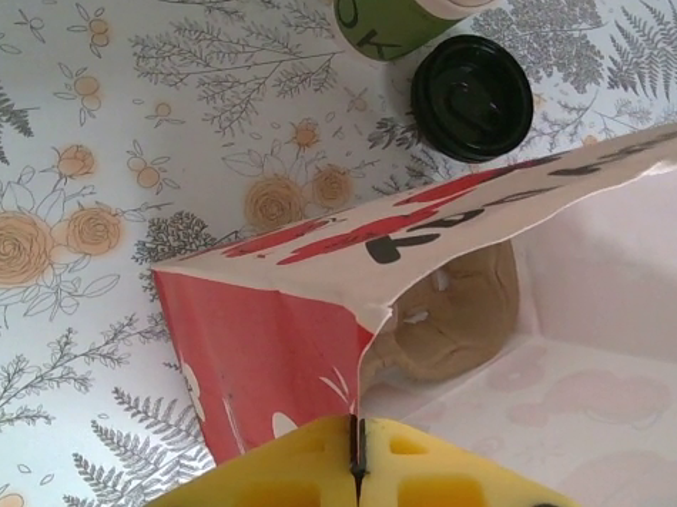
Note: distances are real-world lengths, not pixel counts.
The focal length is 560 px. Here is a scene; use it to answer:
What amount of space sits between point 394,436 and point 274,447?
18 mm

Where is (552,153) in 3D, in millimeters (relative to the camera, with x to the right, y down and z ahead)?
(177, -83, 454)

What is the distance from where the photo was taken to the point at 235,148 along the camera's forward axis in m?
0.346

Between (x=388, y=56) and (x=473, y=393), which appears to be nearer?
(x=473, y=393)

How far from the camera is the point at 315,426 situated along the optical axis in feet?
0.286

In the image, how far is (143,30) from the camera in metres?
0.330

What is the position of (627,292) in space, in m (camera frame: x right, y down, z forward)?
(0.143, 0.019, 0.271)

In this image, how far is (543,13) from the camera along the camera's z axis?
468 mm

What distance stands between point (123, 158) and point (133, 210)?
0.030m

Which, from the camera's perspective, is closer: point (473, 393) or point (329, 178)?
point (473, 393)

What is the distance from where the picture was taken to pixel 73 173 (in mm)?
307

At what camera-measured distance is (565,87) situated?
468 millimetres

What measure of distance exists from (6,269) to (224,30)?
7.53 inches

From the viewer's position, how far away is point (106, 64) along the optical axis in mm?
320

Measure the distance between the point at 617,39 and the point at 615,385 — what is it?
0.374 meters

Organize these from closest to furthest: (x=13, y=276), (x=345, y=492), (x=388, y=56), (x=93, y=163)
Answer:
(x=345, y=492) → (x=13, y=276) → (x=93, y=163) → (x=388, y=56)

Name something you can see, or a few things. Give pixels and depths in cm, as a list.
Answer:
- takeout coffee (472, 97): 40.2 cm

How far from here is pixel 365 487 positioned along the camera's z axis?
0.068 m
